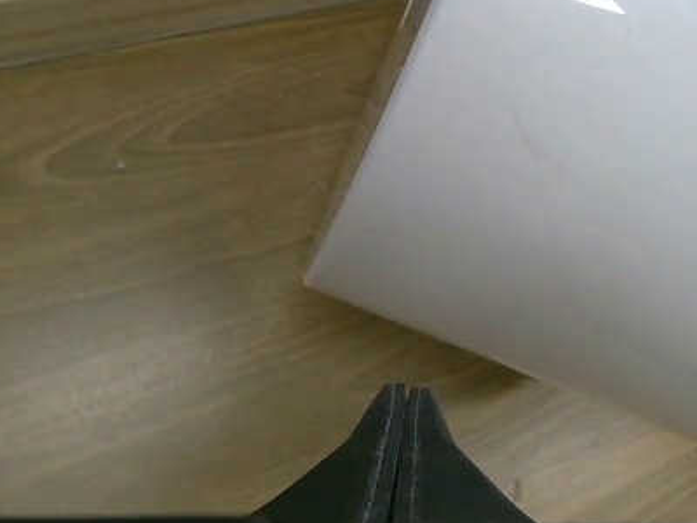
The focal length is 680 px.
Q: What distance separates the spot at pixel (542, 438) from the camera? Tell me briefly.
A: Roughly 359 mm.
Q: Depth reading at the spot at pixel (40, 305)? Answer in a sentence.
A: It's roughly 327 mm from the lens.
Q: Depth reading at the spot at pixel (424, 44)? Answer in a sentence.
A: I'd estimate 146 mm.
